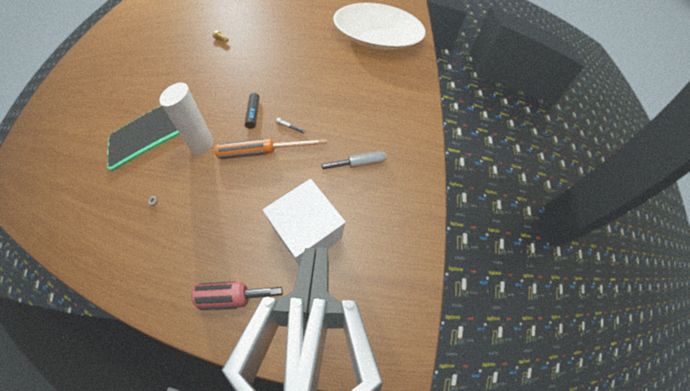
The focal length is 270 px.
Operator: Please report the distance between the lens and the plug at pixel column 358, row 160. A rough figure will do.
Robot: ~0.28 m
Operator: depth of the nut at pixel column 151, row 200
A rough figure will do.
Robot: ~0.25 m
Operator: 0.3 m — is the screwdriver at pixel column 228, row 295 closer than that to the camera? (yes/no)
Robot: yes
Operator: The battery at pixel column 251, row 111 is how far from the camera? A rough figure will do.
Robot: ~0.30 m
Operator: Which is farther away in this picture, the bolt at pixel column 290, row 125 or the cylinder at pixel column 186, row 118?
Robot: the bolt
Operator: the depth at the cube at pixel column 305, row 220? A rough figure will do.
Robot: ~0.21 m
